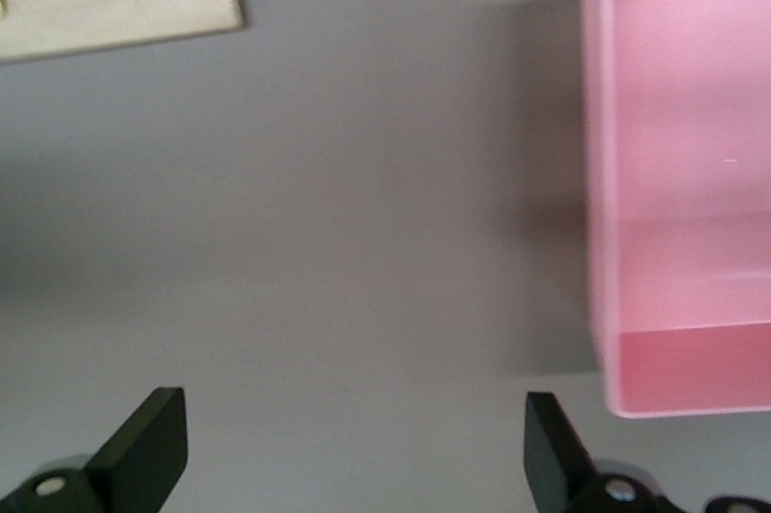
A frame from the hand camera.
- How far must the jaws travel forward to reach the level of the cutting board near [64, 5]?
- 0.315 m.
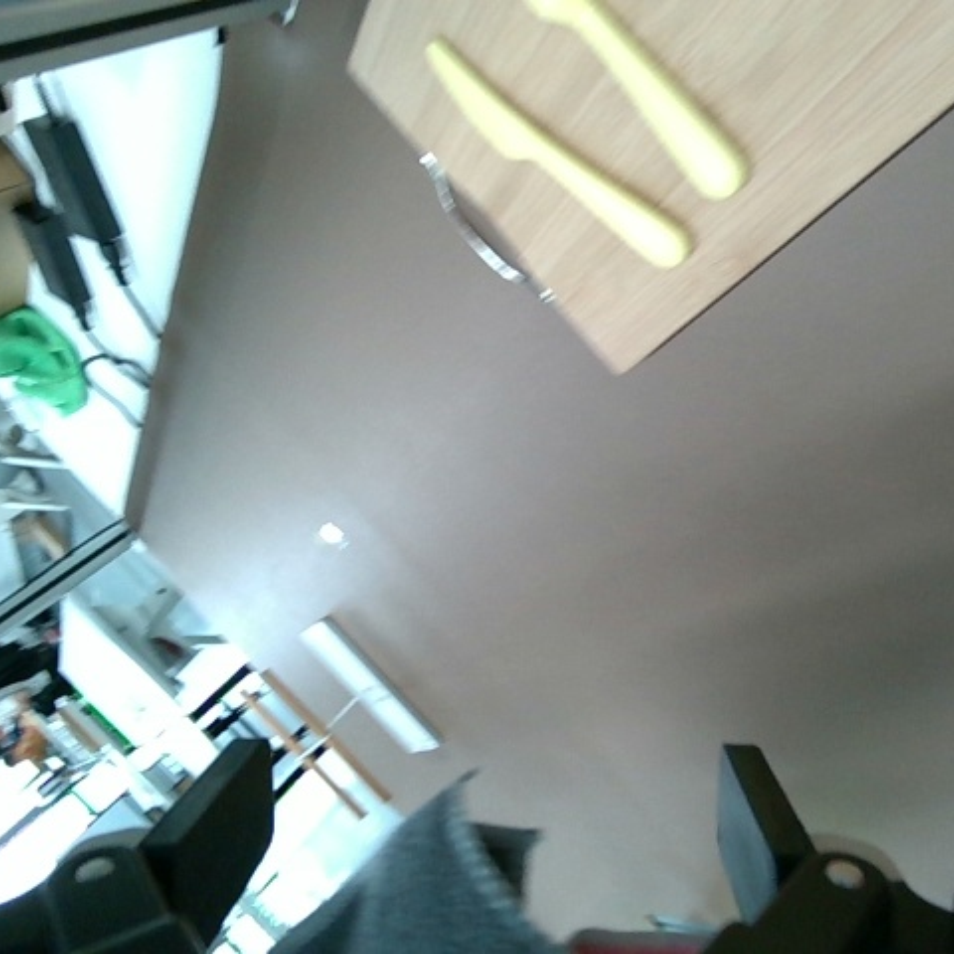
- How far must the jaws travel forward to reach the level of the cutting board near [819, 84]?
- 0.166 m.
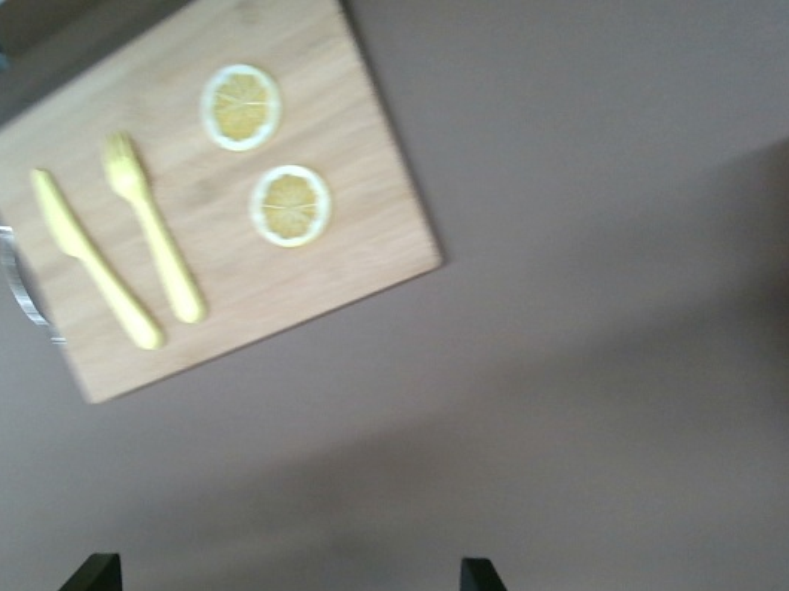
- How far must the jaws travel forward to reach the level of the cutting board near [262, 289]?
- 0.298 m.
